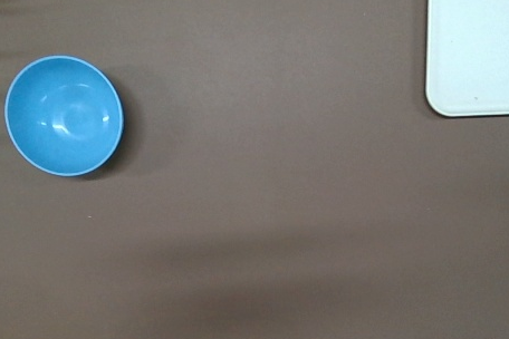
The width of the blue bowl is 13.4 cm.
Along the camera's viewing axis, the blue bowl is 52.8 cm out.
